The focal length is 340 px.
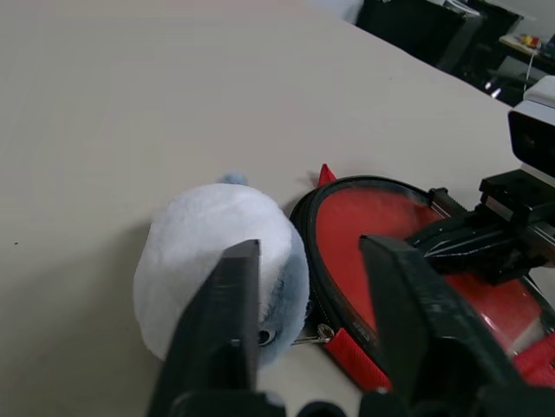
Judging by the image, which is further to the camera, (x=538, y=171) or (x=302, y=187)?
(x=302, y=187)

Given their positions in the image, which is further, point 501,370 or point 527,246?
point 527,246

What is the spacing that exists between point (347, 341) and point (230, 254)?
0.09m

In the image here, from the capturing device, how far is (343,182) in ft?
0.83

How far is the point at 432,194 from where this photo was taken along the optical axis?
272mm

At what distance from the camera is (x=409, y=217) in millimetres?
257

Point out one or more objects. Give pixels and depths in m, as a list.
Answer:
- fluffy ball (189, 253): 0.119 m

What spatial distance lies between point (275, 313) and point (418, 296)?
0.05 metres

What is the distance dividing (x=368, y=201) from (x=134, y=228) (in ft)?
0.53

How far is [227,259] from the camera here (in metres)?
0.10

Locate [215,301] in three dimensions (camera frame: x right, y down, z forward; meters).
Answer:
(-0.014, 0.020, 0.074)

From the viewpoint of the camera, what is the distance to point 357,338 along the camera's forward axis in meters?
0.16

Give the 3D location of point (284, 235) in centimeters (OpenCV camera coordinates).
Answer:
(0.2, 0.9, 13.1)

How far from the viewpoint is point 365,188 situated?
265 millimetres

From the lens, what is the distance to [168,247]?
0.12 meters

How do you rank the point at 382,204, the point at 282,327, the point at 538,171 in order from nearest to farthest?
the point at 282,327 → the point at 538,171 → the point at 382,204

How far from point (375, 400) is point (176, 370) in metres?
0.04

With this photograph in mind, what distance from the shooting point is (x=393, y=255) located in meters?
0.09
